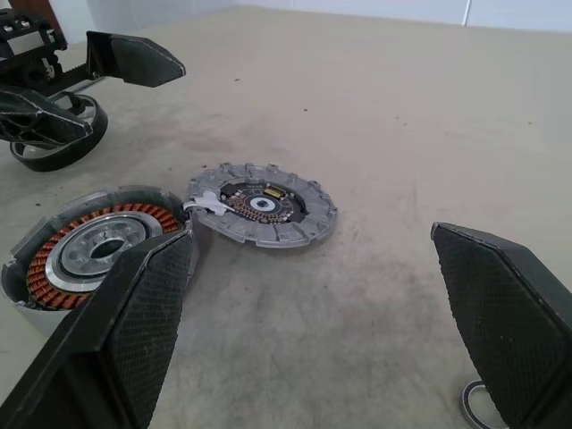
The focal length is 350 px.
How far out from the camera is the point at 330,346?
0.536ft

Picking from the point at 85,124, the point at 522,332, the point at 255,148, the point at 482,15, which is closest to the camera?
the point at 522,332

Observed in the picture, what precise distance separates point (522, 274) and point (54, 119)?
17.7cm

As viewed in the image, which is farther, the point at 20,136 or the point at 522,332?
the point at 20,136

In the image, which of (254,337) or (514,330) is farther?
(254,337)

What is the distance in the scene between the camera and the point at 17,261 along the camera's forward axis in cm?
17.2

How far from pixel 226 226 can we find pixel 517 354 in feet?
0.446

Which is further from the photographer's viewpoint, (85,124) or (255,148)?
(255,148)

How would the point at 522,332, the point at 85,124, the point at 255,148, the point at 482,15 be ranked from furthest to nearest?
the point at 482,15, the point at 255,148, the point at 85,124, the point at 522,332

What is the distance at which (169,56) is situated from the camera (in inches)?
8.32

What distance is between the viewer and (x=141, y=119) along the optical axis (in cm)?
35.4

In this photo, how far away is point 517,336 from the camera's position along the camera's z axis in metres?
0.066

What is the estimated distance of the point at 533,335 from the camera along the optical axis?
6.2cm

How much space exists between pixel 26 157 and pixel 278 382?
261mm

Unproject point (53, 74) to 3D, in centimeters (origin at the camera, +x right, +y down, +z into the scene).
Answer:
(-13.5, -8.3, 20.5)

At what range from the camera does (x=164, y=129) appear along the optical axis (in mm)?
336

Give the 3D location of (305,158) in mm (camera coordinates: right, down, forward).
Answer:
(19, -46, 288)

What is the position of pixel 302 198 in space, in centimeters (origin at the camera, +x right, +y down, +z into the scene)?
(1.3, -1.0, 21.6)

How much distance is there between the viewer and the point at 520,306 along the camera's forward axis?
6.6 centimetres

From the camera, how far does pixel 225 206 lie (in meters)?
0.193

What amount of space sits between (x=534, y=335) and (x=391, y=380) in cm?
10.0

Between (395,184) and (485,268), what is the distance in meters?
0.189
